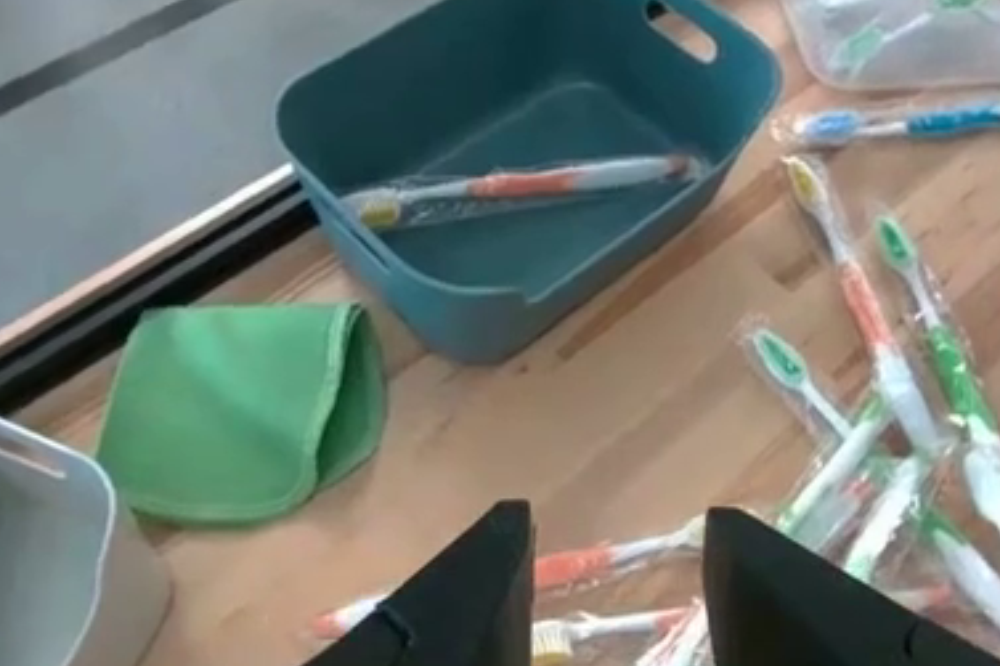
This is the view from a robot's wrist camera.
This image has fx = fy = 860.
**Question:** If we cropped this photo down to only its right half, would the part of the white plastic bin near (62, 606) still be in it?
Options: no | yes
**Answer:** no

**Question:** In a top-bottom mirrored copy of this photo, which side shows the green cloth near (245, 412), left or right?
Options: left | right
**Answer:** left

